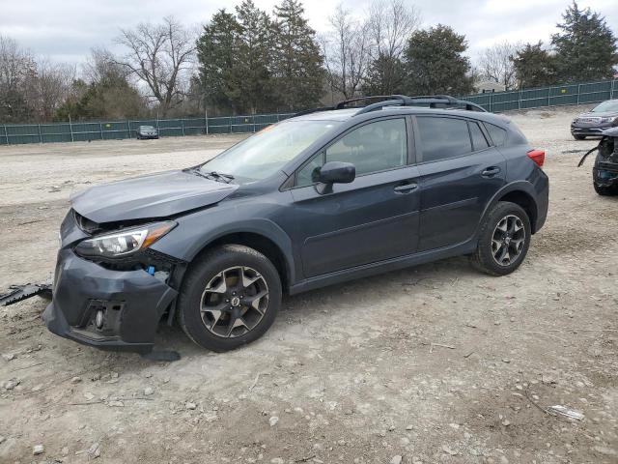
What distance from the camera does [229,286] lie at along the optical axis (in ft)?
11.3

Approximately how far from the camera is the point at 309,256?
378cm

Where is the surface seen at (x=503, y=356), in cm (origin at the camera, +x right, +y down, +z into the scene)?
(133, 85, 342)

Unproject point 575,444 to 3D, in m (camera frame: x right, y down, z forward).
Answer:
(1.36, 1.08, 2.56)

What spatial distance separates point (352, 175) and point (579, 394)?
6.64ft

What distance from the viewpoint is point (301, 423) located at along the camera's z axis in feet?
9.07

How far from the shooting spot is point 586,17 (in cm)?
5062

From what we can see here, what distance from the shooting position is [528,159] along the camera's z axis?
16.4 ft

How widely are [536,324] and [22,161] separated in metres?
23.9

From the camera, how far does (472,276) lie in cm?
493

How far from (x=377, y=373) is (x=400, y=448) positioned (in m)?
0.70

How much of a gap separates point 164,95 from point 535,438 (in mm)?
65739

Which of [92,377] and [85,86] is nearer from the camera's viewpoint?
[92,377]

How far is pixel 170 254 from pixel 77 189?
31.1 ft

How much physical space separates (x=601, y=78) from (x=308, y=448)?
5689 centimetres

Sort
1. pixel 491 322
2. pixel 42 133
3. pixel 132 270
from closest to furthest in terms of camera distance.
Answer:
pixel 132 270, pixel 491 322, pixel 42 133

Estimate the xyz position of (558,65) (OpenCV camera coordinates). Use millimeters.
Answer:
(24811, -16557, 49844)

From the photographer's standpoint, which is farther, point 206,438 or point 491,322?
point 491,322

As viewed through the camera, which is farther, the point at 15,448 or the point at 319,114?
the point at 319,114

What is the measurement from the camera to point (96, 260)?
3.18 m

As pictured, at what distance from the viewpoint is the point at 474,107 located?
201 inches

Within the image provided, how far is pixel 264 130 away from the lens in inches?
194

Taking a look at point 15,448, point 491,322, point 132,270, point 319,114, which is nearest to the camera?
point 15,448
